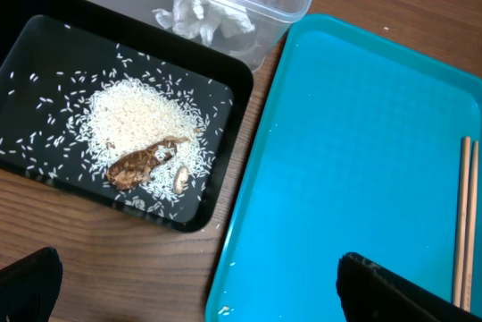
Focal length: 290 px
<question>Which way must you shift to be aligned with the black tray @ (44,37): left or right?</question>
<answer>left</answer>
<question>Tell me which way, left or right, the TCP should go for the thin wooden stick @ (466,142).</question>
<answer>right</answer>
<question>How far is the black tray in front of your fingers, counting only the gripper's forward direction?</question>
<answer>around 27.3cm</answer>
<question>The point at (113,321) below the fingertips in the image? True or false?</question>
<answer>true</answer>
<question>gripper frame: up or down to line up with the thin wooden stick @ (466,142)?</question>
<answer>down</answer>
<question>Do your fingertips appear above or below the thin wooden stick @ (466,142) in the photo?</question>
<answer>below</answer>
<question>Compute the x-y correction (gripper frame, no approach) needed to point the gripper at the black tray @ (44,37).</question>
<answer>17.3cm to the left, then 5.6cm up</answer>
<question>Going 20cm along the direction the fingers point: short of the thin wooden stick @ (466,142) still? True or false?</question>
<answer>true</answer>
